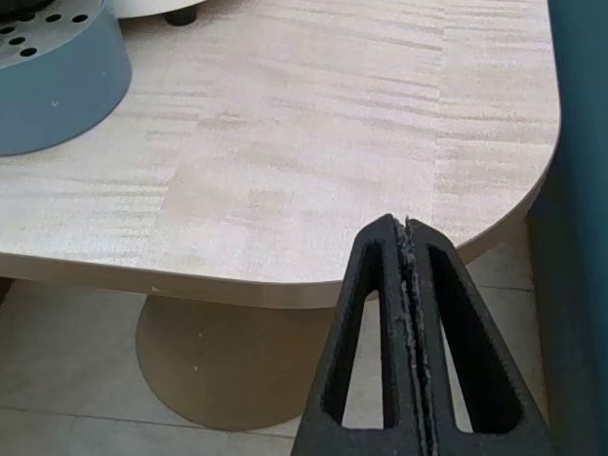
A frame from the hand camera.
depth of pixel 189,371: 104.6 cm
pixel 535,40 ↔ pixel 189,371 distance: 81.5 cm
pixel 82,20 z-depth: 33.6 cm
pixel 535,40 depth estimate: 39.6 cm
